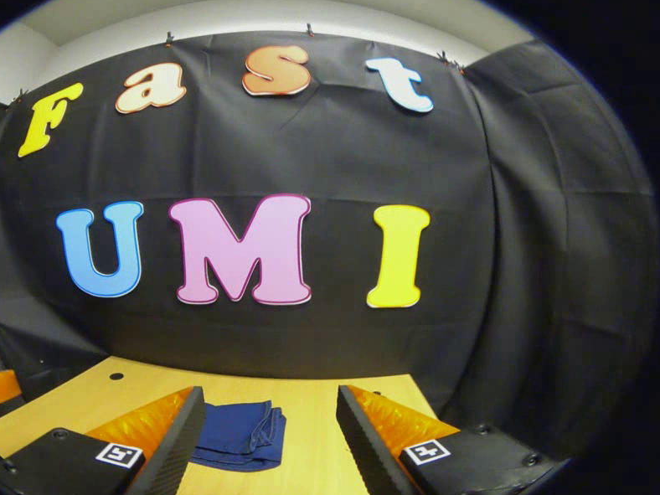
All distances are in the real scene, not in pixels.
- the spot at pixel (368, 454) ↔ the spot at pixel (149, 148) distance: 33 in
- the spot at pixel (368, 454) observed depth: 3 in
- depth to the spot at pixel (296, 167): 26 in
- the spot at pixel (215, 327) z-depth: 26 in
